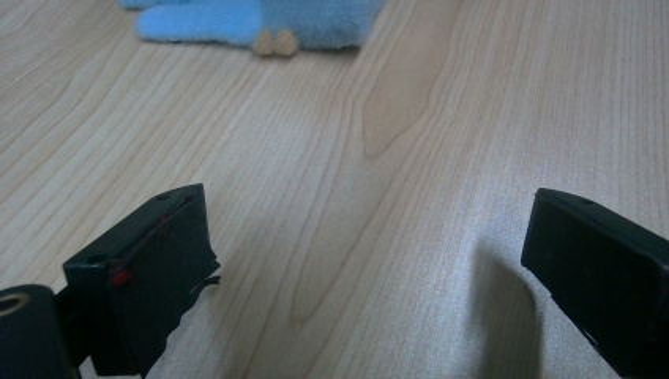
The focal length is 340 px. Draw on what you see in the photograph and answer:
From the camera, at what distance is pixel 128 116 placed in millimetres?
133

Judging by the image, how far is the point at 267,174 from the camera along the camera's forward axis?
118 millimetres

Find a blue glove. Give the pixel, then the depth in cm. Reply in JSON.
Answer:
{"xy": [261, 19], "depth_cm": 14.1}

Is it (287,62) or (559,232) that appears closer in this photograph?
(559,232)

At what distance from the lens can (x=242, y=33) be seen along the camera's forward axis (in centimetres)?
14.3

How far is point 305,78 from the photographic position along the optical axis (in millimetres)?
140

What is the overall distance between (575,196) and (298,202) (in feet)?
0.248

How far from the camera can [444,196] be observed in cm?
11.2

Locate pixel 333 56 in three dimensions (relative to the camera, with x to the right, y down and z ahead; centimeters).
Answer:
(0.0, -5.7, 14.5)

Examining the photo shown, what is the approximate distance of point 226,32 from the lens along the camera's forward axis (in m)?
0.144

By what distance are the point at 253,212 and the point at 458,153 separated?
0.240ft

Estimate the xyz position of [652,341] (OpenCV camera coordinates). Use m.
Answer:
(0.055, 0.026, 0.059)

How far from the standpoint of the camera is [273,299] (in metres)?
0.098

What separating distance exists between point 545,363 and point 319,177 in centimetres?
8.3

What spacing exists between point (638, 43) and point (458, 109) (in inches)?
3.48

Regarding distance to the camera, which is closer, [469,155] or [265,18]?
[469,155]

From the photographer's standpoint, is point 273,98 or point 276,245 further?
point 273,98

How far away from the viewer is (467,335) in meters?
0.092
